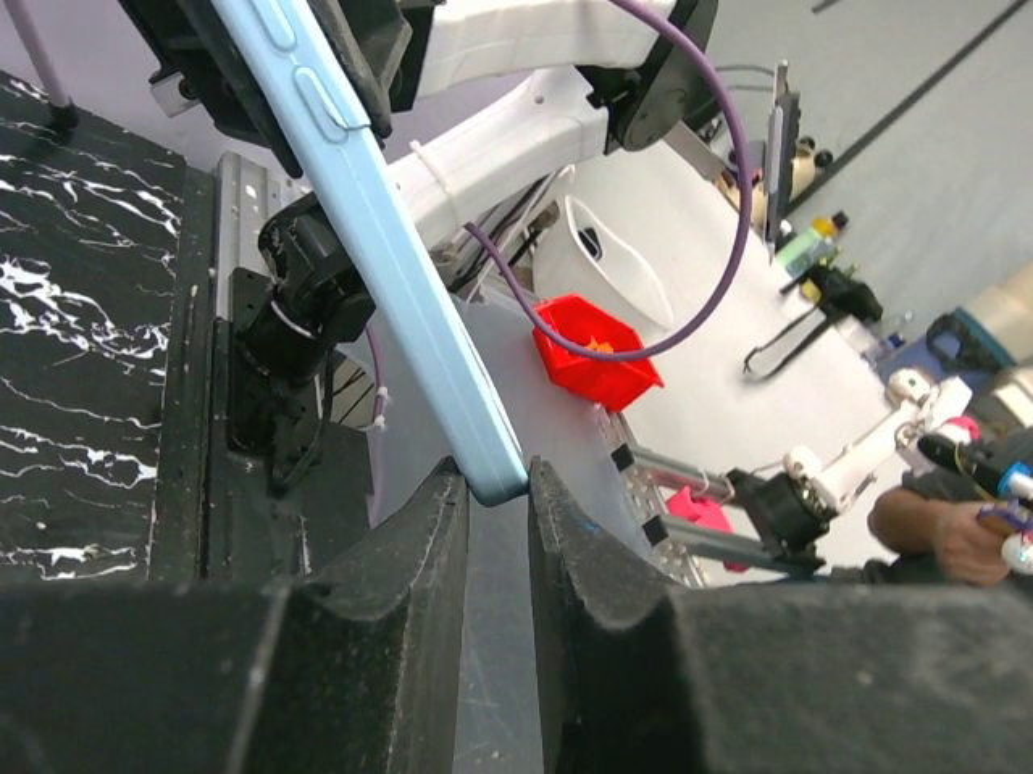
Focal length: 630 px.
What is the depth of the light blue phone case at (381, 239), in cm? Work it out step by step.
Actual span ~ 1.1 cm
Endpoints: (350, 256), (412, 223)
Apparent span = sqrt((412 - 350)**2 + (256 - 223)**2) = 70 px
Distance from the camera = focal length * actual span / apparent span = 630 * 1.1 / 70 = 9.9 cm
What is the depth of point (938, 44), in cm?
248.0
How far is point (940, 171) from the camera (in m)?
2.376
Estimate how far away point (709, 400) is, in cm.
244.4
